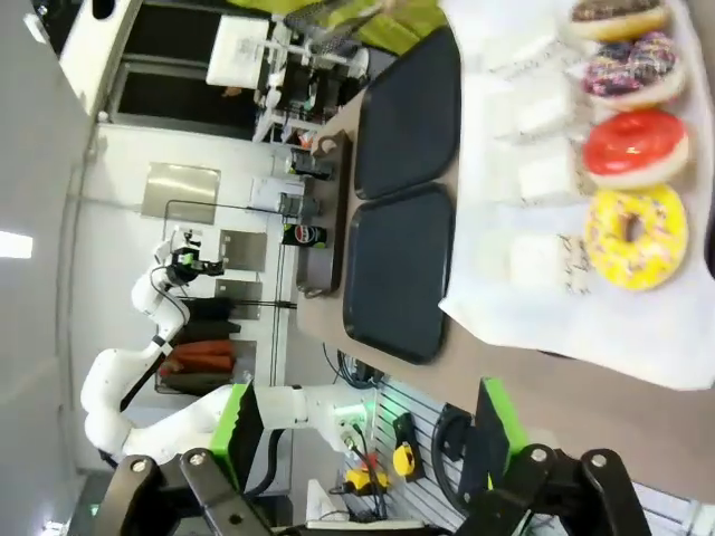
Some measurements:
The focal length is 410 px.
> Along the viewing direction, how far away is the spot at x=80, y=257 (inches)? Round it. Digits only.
145
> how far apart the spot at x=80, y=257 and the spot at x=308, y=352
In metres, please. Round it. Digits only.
2.65
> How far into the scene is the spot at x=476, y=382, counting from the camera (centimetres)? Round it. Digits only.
47
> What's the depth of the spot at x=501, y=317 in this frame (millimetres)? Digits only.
396
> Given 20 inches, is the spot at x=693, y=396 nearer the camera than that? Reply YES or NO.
YES.
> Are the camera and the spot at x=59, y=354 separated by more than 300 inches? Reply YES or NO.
NO.
